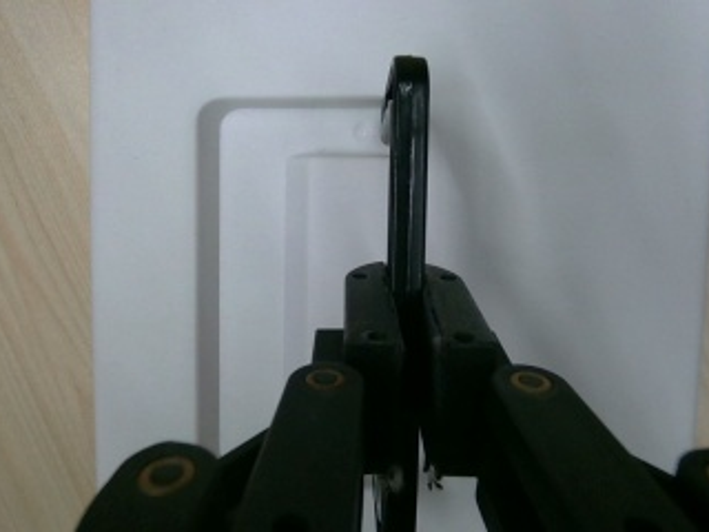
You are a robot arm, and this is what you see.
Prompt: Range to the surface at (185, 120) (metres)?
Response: Estimated at 0.162 metres.

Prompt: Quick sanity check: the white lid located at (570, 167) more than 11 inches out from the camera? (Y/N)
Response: N.

